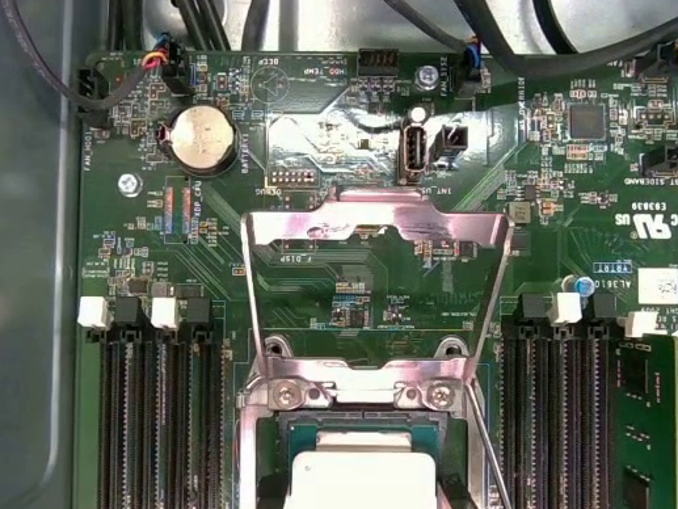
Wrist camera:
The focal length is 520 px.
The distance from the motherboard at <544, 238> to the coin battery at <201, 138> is 0.112m.
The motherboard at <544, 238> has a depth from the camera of 0.166m.
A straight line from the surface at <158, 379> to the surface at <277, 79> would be 0.102m long.
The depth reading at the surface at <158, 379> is 0.158m.
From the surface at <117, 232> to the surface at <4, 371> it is 0.053m.
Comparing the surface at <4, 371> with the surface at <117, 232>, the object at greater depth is the surface at <117, 232>.
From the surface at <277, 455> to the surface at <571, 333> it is 0.095m.
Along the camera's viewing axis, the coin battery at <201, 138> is 0.162m out.
